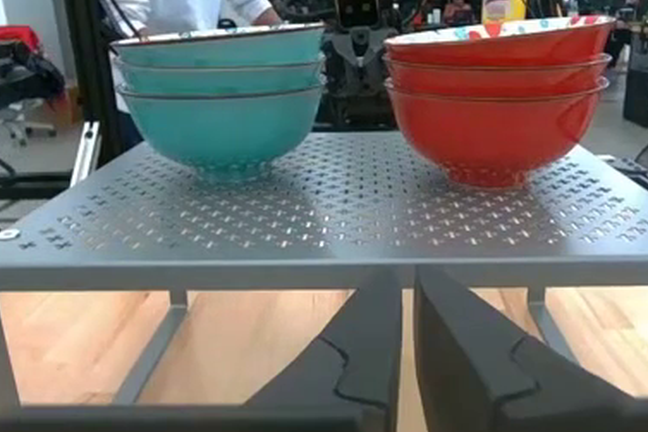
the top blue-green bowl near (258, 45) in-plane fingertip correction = 5.7 centimetres left and 2.7 centimetres up
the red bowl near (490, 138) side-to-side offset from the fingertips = 5.4 centimetres right
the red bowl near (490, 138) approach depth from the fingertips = 15.8 centimetres
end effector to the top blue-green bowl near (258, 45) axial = 18.4 centimetres
